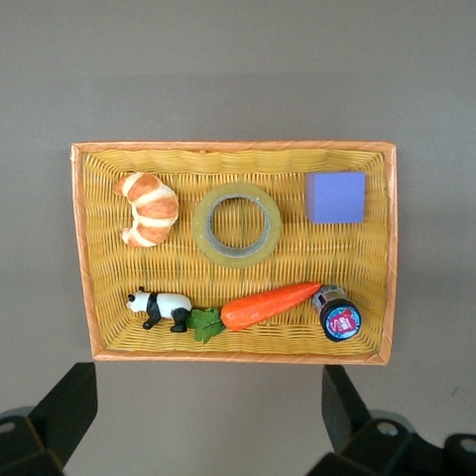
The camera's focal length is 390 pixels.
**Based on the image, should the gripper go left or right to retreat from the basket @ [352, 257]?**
Left.

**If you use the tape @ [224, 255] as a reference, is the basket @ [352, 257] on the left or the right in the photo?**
Right.

